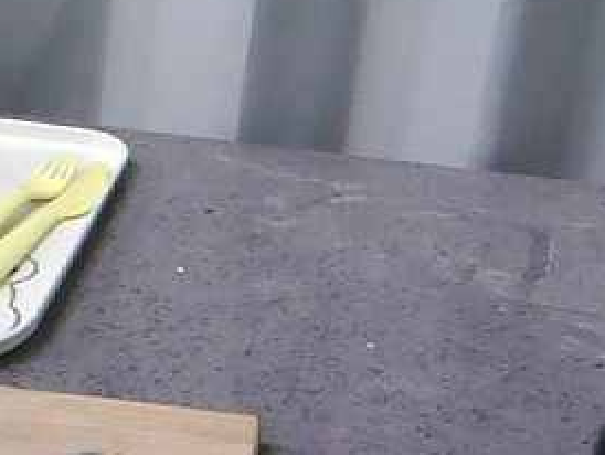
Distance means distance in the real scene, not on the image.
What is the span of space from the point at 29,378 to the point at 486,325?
23.3 centimetres

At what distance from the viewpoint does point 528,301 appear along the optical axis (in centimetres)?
59.9

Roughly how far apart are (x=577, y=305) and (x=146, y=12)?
369mm

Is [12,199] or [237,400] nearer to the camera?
[237,400]

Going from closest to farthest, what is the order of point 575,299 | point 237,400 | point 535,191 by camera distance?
point 237,400 < point 575,299 < point 535,191

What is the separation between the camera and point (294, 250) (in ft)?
2.057

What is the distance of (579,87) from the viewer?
75.5cm

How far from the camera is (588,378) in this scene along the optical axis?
532 mm

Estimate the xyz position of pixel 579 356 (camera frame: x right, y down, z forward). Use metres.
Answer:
(0.141, 0.066, 0.551)

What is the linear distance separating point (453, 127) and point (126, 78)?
0.786ft

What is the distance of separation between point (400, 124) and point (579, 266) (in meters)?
0.187

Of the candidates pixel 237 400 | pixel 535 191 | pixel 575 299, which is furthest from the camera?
pixel 535 191

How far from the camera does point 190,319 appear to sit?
0.549 metres

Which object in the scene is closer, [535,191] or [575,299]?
[575,299]

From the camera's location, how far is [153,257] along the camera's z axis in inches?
23.72

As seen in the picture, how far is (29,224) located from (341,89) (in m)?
0.257

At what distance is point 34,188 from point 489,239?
274 mm

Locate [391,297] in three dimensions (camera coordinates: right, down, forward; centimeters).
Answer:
(4.9, 3.8, 59.0)

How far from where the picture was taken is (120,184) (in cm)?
68.3

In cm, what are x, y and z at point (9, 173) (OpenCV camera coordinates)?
(-17.8, -3.3, 67.3)

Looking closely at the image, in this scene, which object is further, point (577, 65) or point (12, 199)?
point (577, 65)

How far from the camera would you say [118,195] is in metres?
0.670

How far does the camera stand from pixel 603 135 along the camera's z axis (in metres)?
0.762
